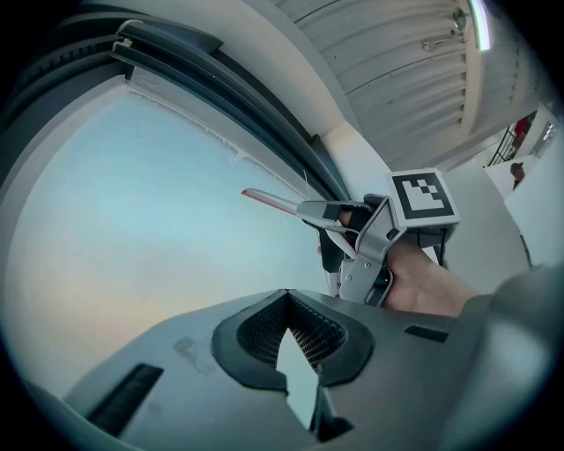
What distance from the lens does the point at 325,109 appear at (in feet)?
2.421

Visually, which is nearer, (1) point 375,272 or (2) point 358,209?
(1) point 375,272

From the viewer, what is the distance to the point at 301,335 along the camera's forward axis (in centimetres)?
8.4

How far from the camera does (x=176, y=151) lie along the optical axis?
15.2 cm

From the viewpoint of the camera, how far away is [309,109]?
73.5 centimetres

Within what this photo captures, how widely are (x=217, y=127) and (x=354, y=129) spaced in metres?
0.927

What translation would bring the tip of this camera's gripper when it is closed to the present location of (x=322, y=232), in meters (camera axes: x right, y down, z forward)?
(0.051, -0.043, 0.092)

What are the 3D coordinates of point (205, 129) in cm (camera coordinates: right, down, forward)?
(-15.3, -18.6, 20.2)

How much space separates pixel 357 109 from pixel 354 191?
40.77 inches

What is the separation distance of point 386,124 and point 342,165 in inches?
44.51

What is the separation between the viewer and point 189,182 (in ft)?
0.546

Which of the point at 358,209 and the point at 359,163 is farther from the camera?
the point at 359,163

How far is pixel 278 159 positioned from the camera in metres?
0.262

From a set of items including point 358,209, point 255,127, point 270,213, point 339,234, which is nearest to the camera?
point 358,209

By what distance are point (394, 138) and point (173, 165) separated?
2.100 metres

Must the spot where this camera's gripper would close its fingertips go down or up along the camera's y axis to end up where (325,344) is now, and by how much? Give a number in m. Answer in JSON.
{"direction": "down", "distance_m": 0.019}

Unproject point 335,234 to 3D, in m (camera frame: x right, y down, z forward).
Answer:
(0.064, 0.012, 0.164)

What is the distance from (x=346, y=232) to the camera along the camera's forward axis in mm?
146

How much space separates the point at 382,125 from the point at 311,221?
5.758 ft

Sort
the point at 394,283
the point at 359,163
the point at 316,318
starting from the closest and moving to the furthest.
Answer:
the point at 316,318
the point at 394,283
the point at 359,163

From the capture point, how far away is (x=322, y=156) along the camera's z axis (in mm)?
804

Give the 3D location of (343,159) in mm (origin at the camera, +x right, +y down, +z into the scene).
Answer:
(360, -407, 741)

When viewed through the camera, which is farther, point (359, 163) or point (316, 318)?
point (359, 163)

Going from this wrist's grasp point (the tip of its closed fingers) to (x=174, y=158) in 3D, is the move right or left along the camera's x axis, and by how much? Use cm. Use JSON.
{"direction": "left", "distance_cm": 16.7}

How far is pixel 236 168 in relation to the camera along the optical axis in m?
0.241

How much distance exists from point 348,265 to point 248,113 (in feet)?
0.885

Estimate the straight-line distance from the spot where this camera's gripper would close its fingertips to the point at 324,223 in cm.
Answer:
8.3
